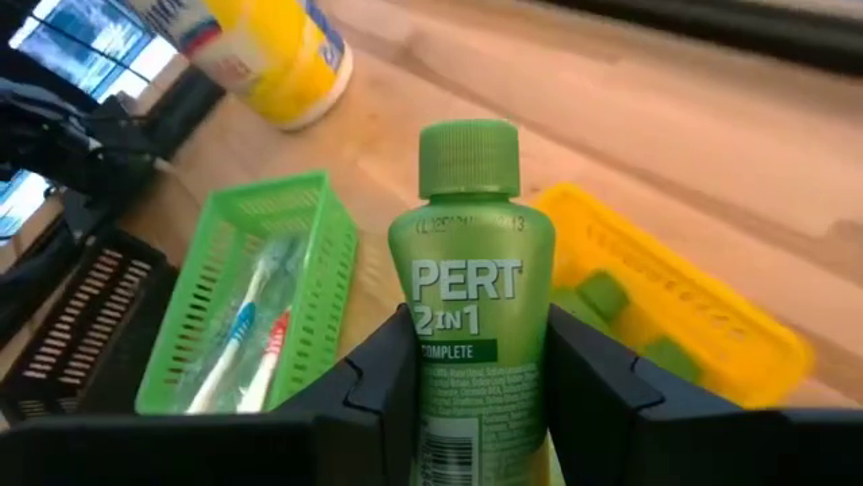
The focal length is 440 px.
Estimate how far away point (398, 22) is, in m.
0.40
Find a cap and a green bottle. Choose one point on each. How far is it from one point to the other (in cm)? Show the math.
Cap: pixel (468, 147), depth ~ 8.9 cm
Green bottle: pixel (472, 243), depth ~ 8.5 cm
Offset across the image ~ 1.9 cm
Depth offset = 8.9 - 8.5 = 0.4 cm
Straight-line distance = sqrt(offset across the image**2 + depth offset**2) = sqrt(1.9**2 + 0.4**2) = 1.9 cm
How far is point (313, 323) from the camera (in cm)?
25.5
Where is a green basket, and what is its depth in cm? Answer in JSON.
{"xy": [252, 211], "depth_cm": 31.9}
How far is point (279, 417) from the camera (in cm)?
3.5
